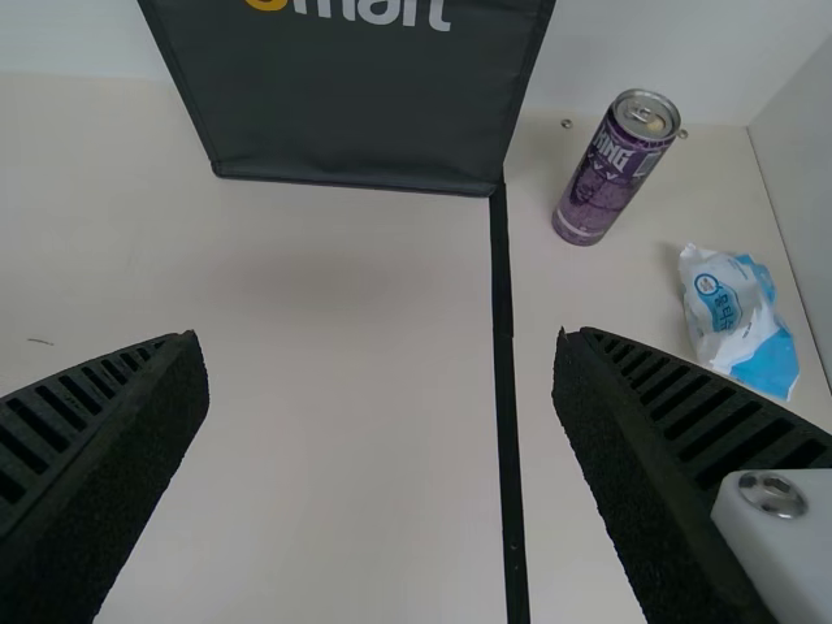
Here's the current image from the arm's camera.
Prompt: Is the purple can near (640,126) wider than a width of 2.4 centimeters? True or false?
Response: True

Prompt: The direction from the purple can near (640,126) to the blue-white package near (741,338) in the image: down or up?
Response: Down

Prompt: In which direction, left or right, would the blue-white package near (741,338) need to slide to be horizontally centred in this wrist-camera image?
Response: Left

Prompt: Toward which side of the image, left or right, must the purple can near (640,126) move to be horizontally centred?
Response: Left

